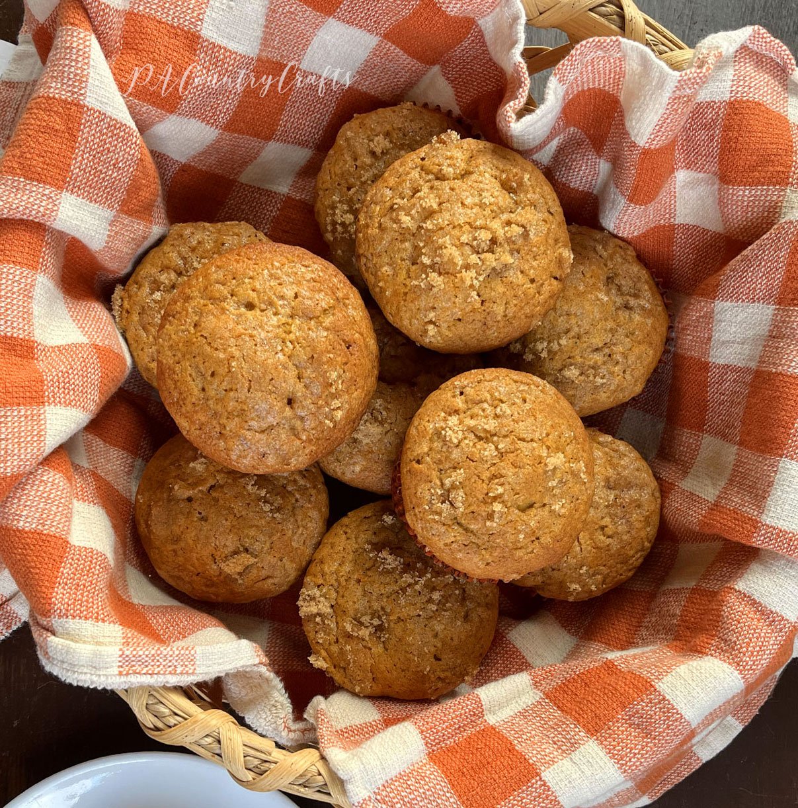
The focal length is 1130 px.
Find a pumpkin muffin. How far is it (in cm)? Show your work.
Pixel: (266, 359)
Endpoints: (262, 473), (269, 244)
Apparent span = sqrt((269 - 262)^2 + (473 - 244)^2) = 229 px
True span ≈ 7.1 cm
Depth = focal length * true span / apparent span = 1130 * 7.1 / 229 = 35.0 cm
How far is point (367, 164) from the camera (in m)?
0.403
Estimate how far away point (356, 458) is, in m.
0.397
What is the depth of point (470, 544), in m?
0.352
